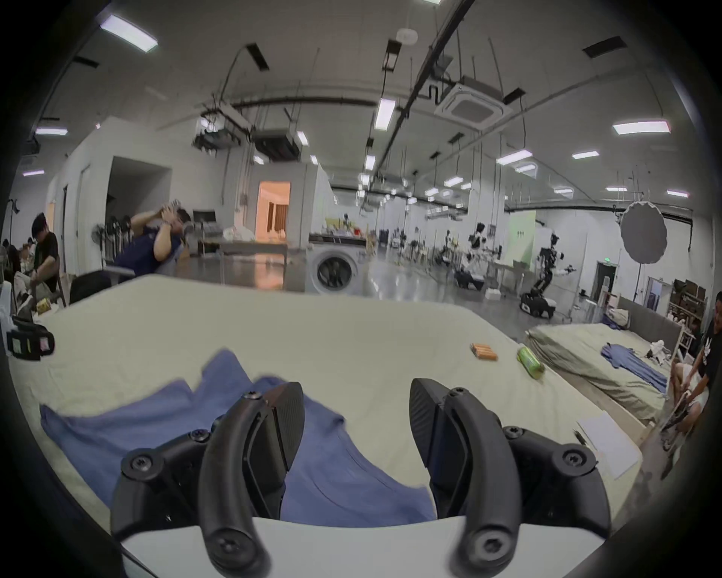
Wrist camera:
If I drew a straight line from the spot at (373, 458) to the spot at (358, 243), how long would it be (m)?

1.95 metres.

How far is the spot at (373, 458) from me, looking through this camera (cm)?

27 centimetres.

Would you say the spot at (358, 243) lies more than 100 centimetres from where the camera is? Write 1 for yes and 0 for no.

1

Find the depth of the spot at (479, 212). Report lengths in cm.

601 centimetres.

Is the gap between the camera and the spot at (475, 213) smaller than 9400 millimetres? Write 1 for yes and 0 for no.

1

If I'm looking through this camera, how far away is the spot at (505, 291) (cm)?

494 centimetres.

